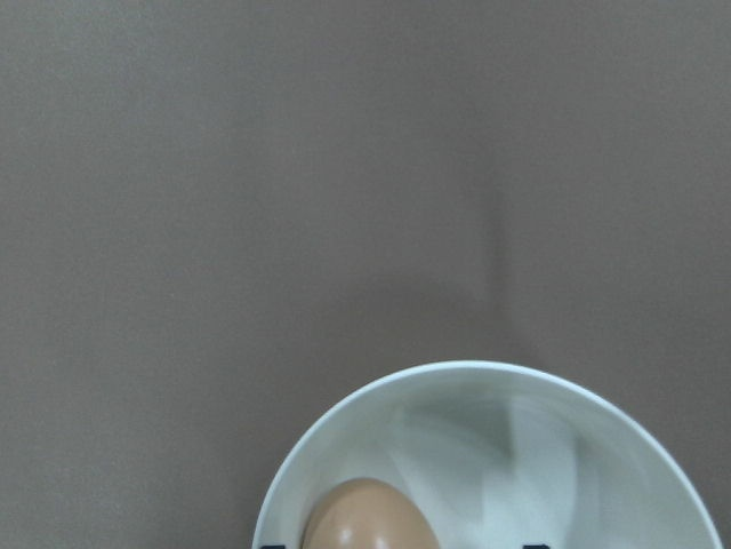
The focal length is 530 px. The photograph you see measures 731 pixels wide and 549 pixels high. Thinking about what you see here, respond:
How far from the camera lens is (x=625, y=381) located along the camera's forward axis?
17.2cm

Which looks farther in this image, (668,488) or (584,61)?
(584,61)

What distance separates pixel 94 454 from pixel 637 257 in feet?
0.684

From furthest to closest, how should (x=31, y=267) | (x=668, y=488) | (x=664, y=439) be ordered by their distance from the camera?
(x=31, y=267), (x=664, y=439), (x=668, y=488)

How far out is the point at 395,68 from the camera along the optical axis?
0.627 feet

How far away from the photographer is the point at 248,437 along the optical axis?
7.58 inches

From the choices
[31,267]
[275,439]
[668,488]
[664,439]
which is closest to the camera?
[668,488]

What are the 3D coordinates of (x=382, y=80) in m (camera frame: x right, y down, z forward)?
(0.006, -0.071, 0.192)

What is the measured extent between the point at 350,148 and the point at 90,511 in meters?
0.168

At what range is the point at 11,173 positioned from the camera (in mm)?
216

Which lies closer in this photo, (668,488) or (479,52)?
(668,488)

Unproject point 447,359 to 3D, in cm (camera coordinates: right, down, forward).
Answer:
(2.8, 2.8, 18.2)

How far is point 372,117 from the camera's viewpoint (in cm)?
19.1

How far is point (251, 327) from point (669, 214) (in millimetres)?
148

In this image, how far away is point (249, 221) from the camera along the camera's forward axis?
197 millimetres

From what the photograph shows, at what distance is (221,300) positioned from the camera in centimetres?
19.7

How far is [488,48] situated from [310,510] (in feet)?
0.542

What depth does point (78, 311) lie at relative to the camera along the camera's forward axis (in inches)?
8.16

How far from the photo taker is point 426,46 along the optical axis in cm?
19.0

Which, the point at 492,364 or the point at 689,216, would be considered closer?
the point at 492,364

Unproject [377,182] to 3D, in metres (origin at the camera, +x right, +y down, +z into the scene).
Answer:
(0.004, -0.034, 0.190)

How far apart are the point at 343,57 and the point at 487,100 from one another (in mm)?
55

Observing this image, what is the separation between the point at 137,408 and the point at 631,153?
0.649ft
